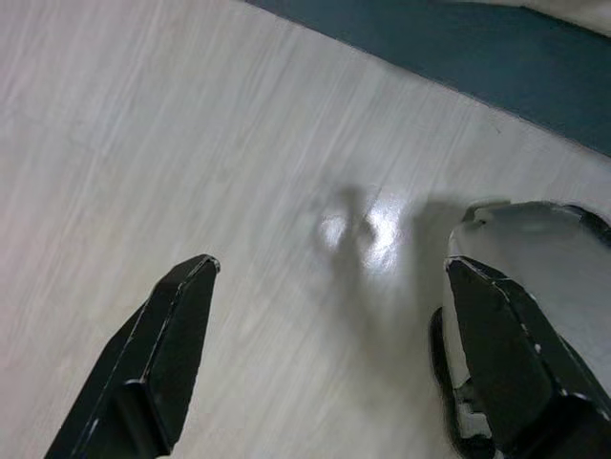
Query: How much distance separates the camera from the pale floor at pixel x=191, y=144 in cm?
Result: about 55.4 centimetres
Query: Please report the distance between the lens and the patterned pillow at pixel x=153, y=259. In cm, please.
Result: This image doesn't seem to have a patterned pillow in it.
